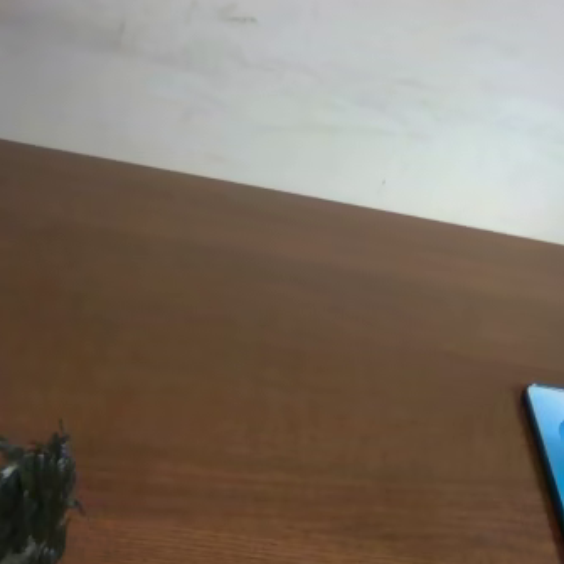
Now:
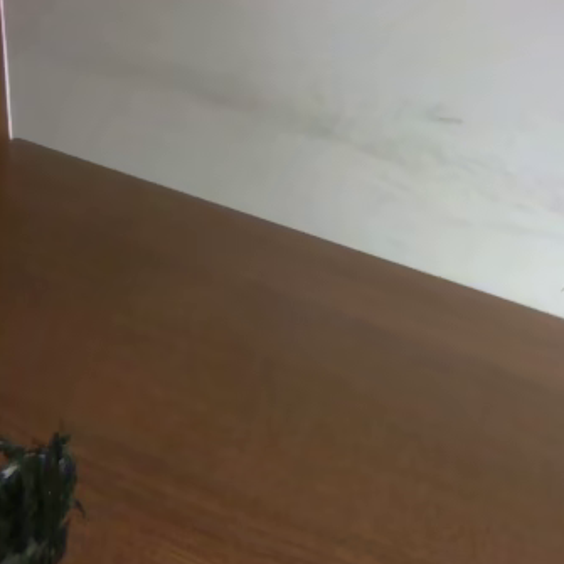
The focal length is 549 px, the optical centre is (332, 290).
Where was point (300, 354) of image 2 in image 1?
[113, 283]
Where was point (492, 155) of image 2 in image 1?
[292, 54]
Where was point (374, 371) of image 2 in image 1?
[194, 287]
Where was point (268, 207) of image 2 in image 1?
[68, 137]
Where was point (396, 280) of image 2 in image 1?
[218, 196]
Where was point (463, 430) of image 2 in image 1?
[287, 327]
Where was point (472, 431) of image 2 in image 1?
[295, 327]
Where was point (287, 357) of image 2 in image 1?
[97, 289]
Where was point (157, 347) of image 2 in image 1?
out of view
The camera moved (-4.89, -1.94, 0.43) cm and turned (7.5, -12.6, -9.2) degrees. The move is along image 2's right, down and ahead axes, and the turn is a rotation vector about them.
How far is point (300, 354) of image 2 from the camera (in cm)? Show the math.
In image 1: (113, 283)
Lens distortion: small
With the camera's turn undone = (113, 283) rotated by (-7.5, 12.6, 9.2) degrees = (241, 330)
Shift in x = 241 - 300 = -59 px
Pixels from centre = 241 - 332 = -91 px
Depth = (focal length · move right - pixels from centre · move ahead) / shift = (549 · (-4.89) - (-91) · 0.43) / (-59) = (-2684.61 - (-39.13)) / (-59) = -2645.48 / (-59) = 44.8 cm
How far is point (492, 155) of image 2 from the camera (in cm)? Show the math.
In image 1: (292, 54)
Lens distortion: small
With the camera's turn undone = (292, 54) rotated by (-7.5, 12.6, 9.2) degrees = (444, 139)
Shift in x = 444 - 492 = -48 px
Pixels from centre = 444 - 332 = 112 px
Depth = (focal length · move right - pixels from centre · move ahead) / shift = (549 · (-4.89) - 112 · 0.43) / (-48) = (-2684.61 - 48.16) / (-48) = -2732.77 / (-48) = 56.9 cm
